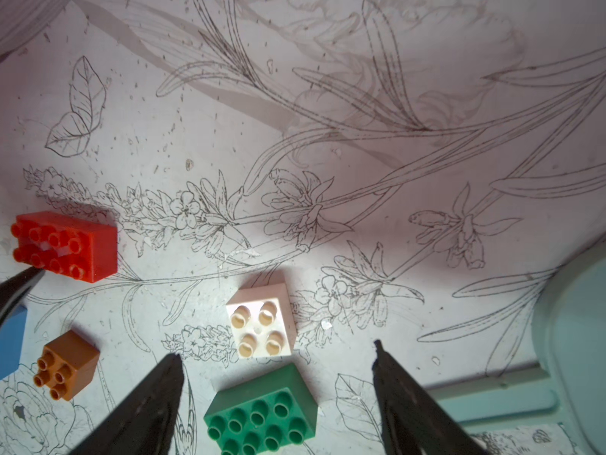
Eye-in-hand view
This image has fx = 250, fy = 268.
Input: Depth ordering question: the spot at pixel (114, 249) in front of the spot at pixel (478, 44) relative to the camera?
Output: nope
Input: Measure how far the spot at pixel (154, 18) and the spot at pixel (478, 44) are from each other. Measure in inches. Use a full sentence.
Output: Taking depth into account, the spot at pixel (154, 18) and the spot at pixel (478, 44) are 6.5 in apart.
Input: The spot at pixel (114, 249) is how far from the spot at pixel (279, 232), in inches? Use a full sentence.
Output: The spot at pixel (279, 232) and the spot at pixel (114, 249) sit about 4.6 in from each other.
